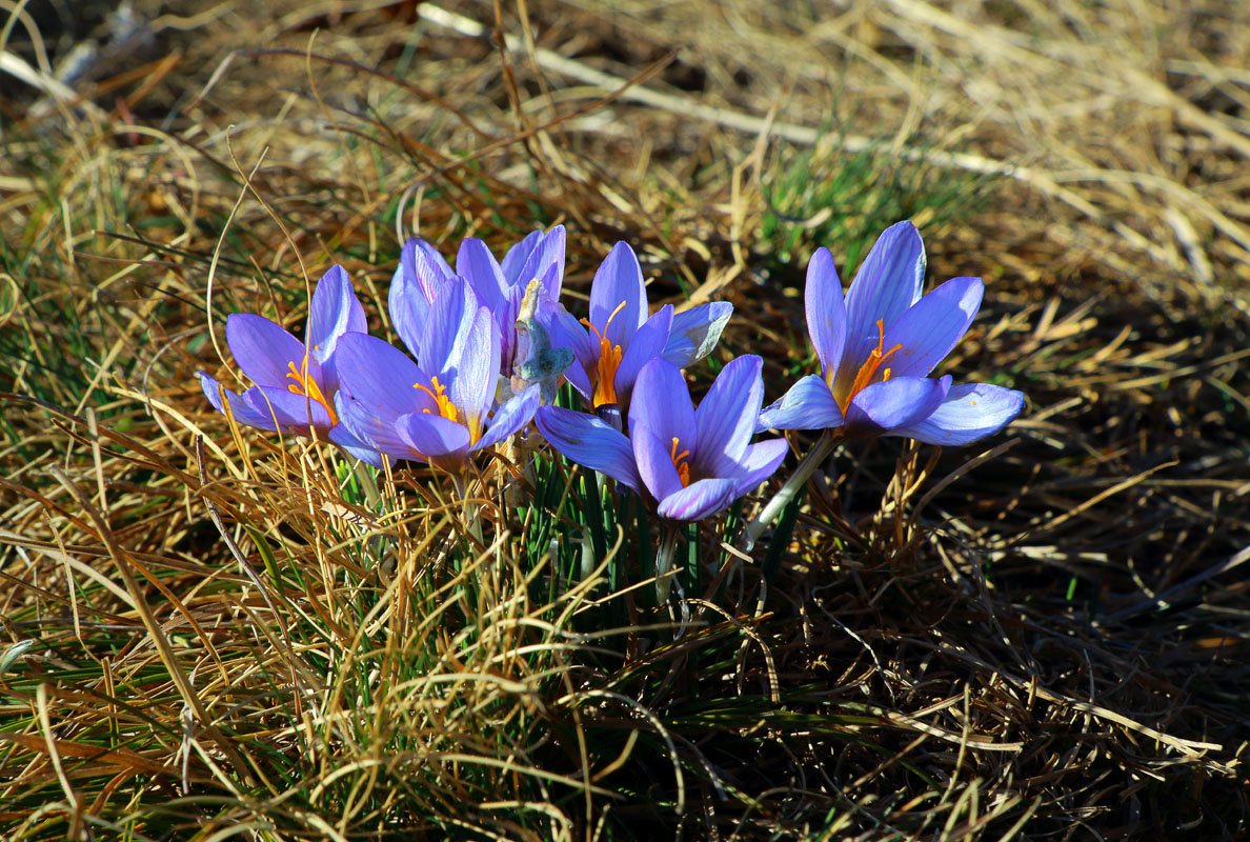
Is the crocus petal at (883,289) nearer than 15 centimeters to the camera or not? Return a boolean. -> False
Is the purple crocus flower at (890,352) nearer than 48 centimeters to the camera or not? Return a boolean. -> True
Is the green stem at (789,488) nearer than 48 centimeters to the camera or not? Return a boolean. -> True
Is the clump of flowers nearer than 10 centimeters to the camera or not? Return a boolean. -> False
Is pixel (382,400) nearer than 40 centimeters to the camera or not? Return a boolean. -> True
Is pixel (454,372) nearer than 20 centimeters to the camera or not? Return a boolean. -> False
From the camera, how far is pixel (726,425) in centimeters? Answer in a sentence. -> From the viewpoint of this photo, pixel (726,425) is 23.5 centimeters away.
